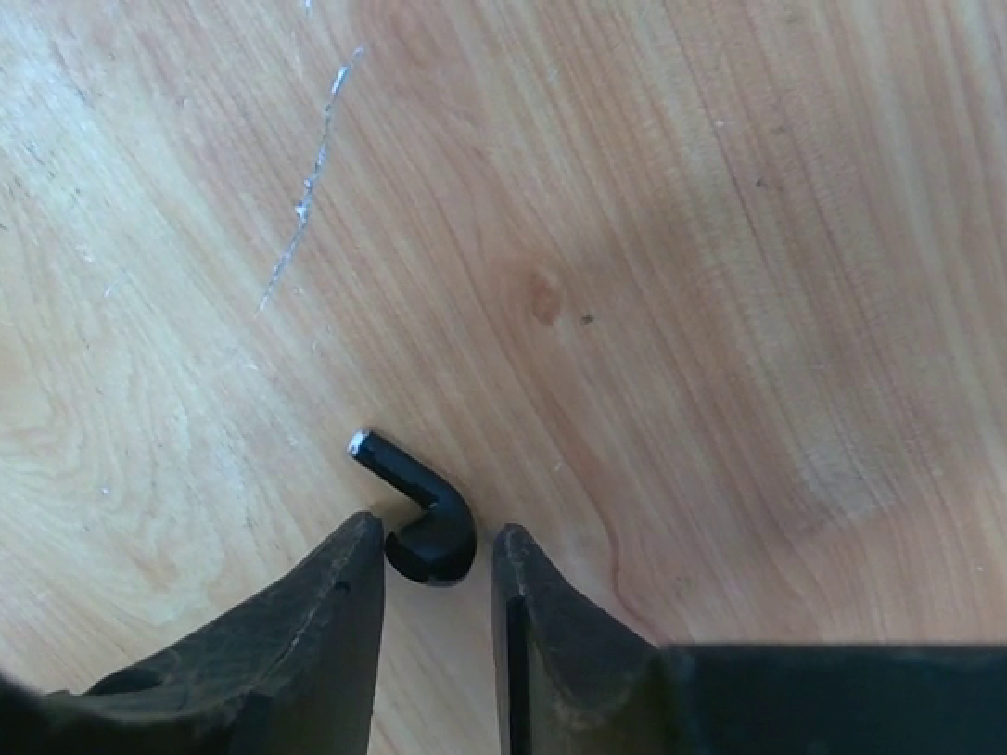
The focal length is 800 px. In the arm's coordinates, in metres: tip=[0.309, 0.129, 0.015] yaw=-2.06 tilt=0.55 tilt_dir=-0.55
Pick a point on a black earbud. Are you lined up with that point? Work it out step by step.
Black earbud: at (427, 548)
Where the gripper would land: (435, 537)
Gap right in the picture: about -0.002 m
Gap up in the picture: about -0.001 m
Picture right, in the arm's axes = (cos(yaw), sin(yaw)) = (cos(-2.06), sin(-2.06)) = (-0.470, -0.883)
Picture up, in the arm's axes = (-sin(yaw), cos(yaw)) = (0.883, -0.470)
Move = gap right * picture right + gap up * picture up = -0.002 * (-0.470, -0.883) + (-0.001) * (0.883, -0.470) = (0.000, 0.002) m
New position = tip + move = (0.309, 0.129) + (0.000, 0.002) = (0.309, 0.131) m
Length of the move = sqrt(0.000^2 + 0.002^2) = 0.002 m
Lined up (within 0.02 m)? 0.002 < 0.02, so yes
